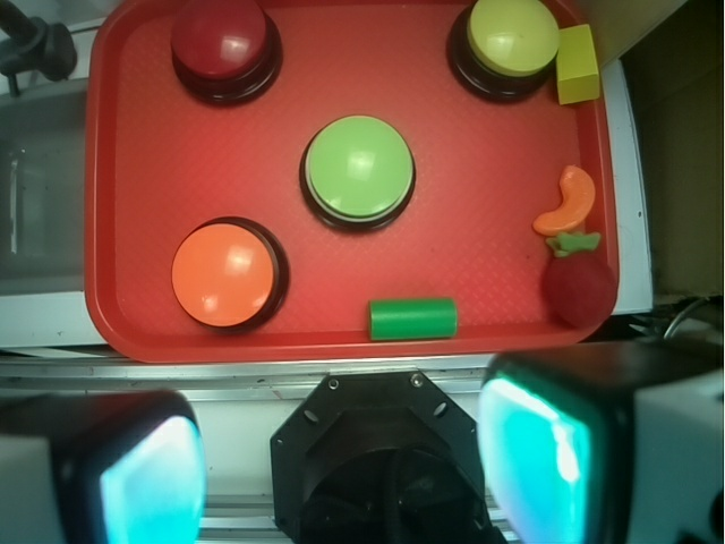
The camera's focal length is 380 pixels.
The camera is separated from the red button seen at (224, 43) by 25 centimeters.
From the viewpoint of this photo, the tray seen at (476, 149) is 29 centimeters away.
From the viewpoint of this photo, the point at (142, 194) is 29 centimeters away.
The z-distance from the camera to the point at (625, 264) is 29 centimeters.
The point at (120, 181) sits 29 centimeters from the camera.
The estimated distance from the red button seen at (224, 43) to the tray seen at (476, 149) is 20 centimeters.
